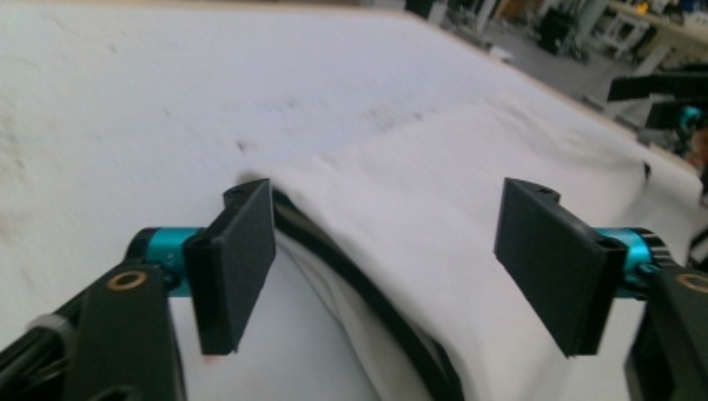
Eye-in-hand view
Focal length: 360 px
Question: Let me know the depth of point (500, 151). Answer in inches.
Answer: 13.3in

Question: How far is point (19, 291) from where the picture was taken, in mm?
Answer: 138mm

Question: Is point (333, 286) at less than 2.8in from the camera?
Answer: no

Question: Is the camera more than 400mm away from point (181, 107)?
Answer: no

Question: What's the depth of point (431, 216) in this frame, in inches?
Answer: 9.3in

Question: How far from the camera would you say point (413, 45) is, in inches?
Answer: 20.9in

